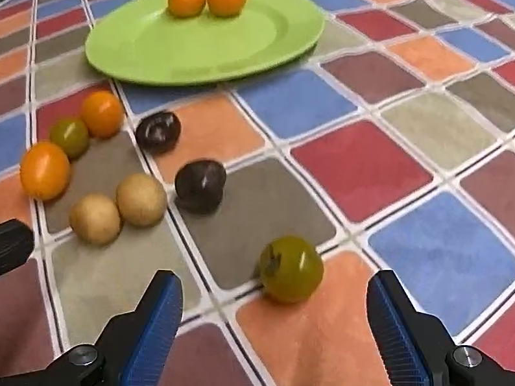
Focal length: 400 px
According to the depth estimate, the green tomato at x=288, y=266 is 6 inches from the camera.
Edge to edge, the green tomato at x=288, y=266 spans 1 inch.
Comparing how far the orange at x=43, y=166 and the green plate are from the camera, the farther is the green plate.
